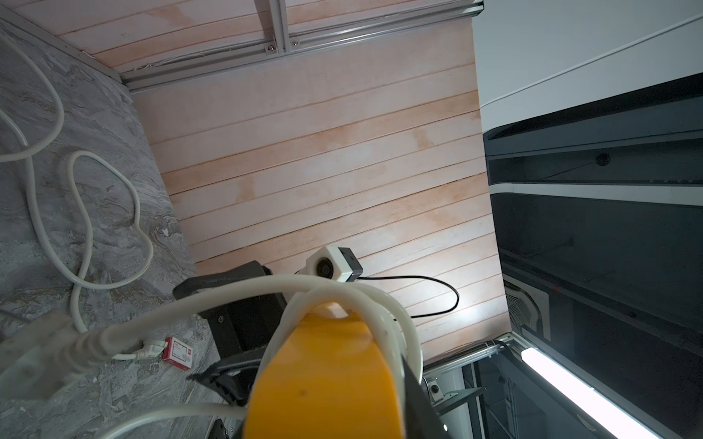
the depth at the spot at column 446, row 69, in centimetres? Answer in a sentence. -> Looking through the camera, the spot at column 446, row 69 is about 72.0 cm away.
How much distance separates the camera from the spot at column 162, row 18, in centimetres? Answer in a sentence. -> Along the camera's viewing axis, the spot at column 162, row 18 is 45.4 cm out.
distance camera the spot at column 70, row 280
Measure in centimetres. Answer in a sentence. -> The distance between the lens and the spot at column 70, row 280 is 31.9 cm.
